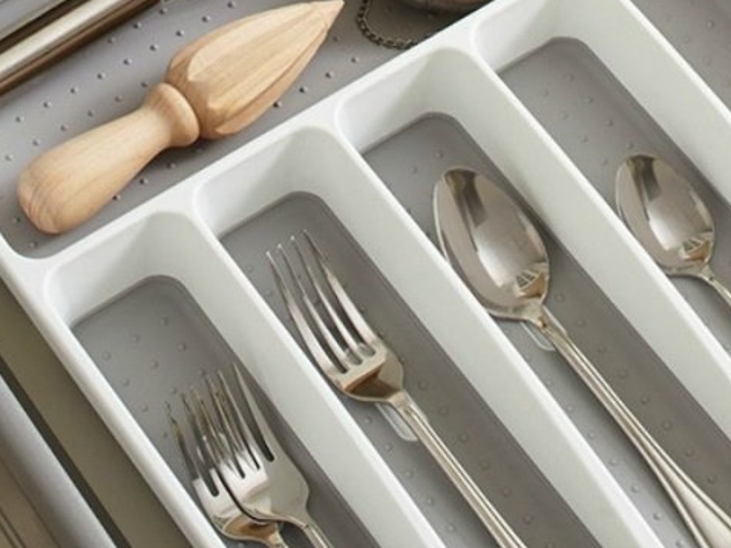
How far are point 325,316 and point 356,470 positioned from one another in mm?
84

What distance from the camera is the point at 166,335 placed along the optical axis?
0.87 meters

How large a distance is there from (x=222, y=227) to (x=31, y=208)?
0.09m

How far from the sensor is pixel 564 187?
861 mm

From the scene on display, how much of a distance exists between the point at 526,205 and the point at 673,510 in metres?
0.16

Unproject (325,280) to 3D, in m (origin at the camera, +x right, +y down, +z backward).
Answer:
(-0.02, 0.00, -0.87)

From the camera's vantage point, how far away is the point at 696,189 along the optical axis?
898 millimetres

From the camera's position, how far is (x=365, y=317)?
86 centimetres

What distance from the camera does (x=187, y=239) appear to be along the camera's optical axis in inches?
33.8

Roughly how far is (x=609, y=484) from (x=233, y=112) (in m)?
0.23

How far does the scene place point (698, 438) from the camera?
837mm

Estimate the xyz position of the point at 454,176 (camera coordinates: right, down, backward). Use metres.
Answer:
(0.04, -0.04, -0.89)

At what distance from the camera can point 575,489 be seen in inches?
31.8

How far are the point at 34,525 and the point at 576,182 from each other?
26cm

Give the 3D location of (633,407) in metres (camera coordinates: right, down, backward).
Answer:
(0.11, 0.06, -0.84)

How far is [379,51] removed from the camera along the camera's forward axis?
36.7 inches

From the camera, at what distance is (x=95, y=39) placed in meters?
0.92

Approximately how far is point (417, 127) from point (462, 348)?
0.13 meters
